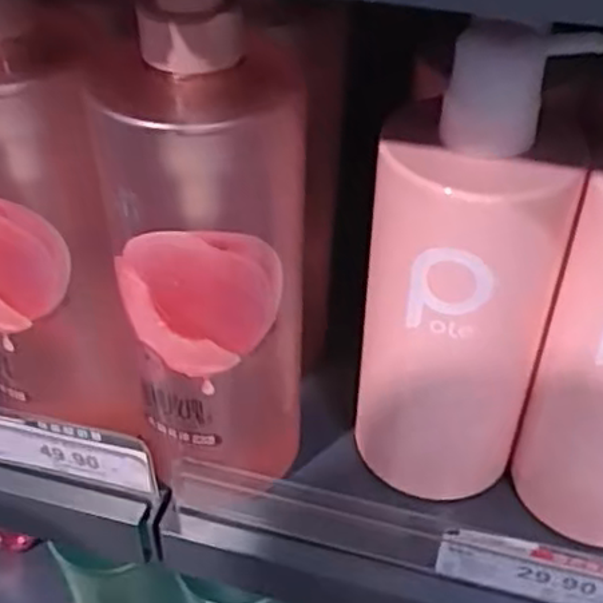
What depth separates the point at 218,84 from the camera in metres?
0.289

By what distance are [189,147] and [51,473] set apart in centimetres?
21.3

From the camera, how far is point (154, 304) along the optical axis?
32.7 cm

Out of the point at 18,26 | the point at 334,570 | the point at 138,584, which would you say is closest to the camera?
the point at 18,26

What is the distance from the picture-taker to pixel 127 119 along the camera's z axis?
0.279 metres

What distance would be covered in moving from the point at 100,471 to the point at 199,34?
22.2 cm

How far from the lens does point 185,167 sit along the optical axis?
0.965 feet

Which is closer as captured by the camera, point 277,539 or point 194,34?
point 194,34

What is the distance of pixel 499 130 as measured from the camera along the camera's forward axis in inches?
12.42

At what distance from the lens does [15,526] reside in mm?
426

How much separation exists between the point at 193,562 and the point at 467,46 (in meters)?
0.268

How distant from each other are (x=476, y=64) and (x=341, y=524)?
21.2cm

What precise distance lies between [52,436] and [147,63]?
196mm

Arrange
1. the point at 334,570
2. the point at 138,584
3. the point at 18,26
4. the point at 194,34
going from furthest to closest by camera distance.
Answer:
the point at 138,584 > the point at 334,570 > the point at 18,26 > the point at 194,34

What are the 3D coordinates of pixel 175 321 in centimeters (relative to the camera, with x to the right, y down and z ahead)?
(-4.9, 0.8, 33.1)

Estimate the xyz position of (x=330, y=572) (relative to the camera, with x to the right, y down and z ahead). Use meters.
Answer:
(0.014, 0.125, 0.389)

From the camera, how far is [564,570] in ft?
1.154

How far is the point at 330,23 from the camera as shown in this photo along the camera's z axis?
1.075ft

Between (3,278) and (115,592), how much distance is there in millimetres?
278

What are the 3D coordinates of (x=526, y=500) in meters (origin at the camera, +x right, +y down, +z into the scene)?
(0.109, 0.097, 0.414)

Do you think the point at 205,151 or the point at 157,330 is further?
the point at 157,330

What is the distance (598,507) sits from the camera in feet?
1.278

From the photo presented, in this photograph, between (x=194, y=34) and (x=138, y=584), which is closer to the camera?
(x=194, y=34)
